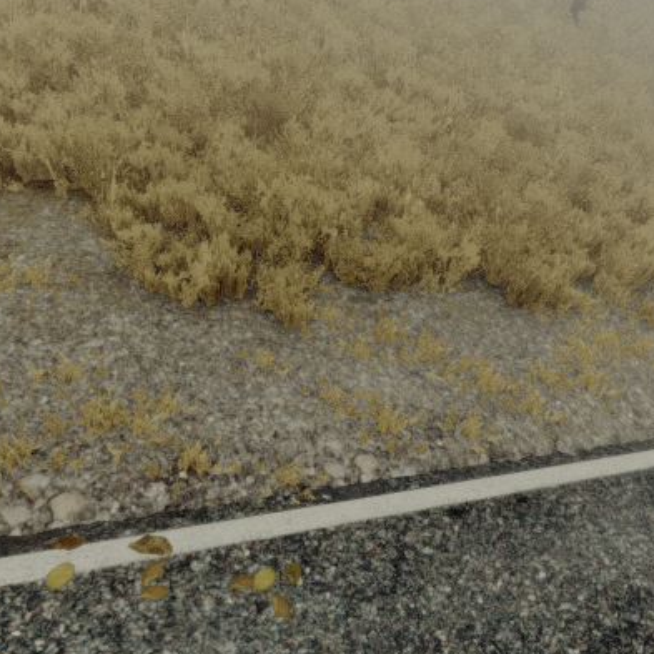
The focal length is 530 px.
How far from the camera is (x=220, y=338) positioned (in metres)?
4.52

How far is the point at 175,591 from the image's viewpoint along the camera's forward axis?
2.81m

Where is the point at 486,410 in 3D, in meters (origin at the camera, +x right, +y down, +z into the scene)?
(1.42, 0.76, 4.59)

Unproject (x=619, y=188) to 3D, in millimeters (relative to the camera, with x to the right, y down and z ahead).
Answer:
(4501, -2058, 8293)

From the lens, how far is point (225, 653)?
8.53 feet

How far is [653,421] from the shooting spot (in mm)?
4924

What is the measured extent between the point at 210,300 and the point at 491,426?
2.63 m

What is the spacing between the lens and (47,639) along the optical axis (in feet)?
8.26

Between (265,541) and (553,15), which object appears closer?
(265,541)

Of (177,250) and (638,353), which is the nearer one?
(177,250)

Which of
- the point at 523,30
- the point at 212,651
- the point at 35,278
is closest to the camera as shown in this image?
the point at 212,651

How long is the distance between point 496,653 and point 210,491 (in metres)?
2.03

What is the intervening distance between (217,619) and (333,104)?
23.1 ft

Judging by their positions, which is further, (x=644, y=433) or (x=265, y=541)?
(x=644, y=433)

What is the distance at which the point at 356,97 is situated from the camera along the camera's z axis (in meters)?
8.74

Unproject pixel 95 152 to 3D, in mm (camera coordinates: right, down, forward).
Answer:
(-2207, -1625, 5538)

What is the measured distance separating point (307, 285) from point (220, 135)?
9.22ft

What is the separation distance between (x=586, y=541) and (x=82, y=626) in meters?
3.27

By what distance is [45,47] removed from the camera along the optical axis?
7.04 meters

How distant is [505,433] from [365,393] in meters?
1.26

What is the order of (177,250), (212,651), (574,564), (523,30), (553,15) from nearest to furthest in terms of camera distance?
(212,651), (574,564), (177,250), (523,30), (553,15)

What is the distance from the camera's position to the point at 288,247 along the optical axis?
5222 millimetres

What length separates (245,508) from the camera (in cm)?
334
